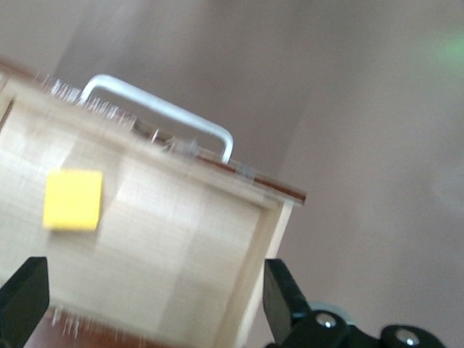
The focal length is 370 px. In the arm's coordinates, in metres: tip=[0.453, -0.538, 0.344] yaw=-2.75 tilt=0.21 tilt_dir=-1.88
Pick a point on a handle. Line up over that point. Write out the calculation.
Handle: pixel (111, 83)
Where the gripper would land: (141, 214)
Gap right in the image ≈ -0.036 m
Gap up in the image ≈ 0.165 m
Image right, in the arm's axes = (cos(yaw), sin(yaw)) = (cos(-2.75), sin(-2.75)) = (-0.924, -0.382)
Image up, in the arm's axes = (-sin(yaw), cos(yaw)) = (0.382, -0.924)
Move = gap right * image right + gap up * image up = -0.036 * (-0.924, -0.382) + 0.165 * (0.382, -0.924) = (0.096, -0.139) m
Target = tip + move = (0.453, -0.538) + (0.096, -0.139) = (0.549, -0.677) m
Length of the move = sqrt(0.096^2 + (-0.139)^2) = 0.169 m
Lined up already (within 0.02 m)? 0.169 >= 0.02, so no
